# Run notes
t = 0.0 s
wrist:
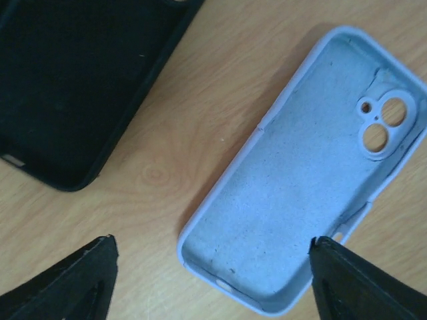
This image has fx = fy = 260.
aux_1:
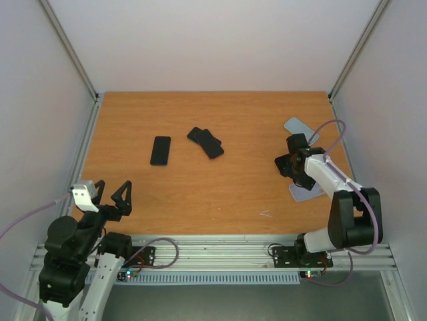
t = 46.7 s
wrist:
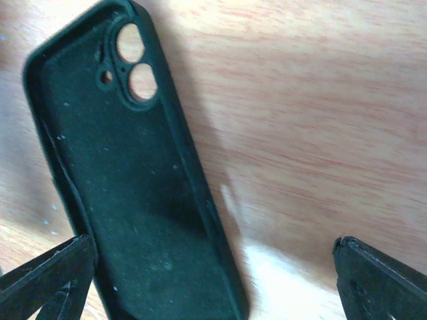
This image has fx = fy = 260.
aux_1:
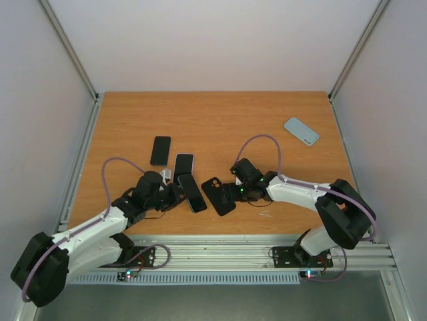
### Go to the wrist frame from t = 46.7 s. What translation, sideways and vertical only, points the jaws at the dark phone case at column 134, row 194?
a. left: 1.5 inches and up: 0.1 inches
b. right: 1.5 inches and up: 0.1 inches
a.

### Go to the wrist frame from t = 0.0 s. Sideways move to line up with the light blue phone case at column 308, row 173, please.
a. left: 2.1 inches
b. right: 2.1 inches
b.

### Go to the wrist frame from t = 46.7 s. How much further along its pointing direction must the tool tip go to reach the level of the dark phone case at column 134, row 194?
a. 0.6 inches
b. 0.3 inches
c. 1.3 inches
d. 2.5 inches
c.

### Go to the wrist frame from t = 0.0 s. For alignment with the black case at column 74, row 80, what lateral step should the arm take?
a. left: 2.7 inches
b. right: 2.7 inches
a.

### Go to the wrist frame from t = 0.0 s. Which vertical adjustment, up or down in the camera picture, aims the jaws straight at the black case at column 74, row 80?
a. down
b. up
b.

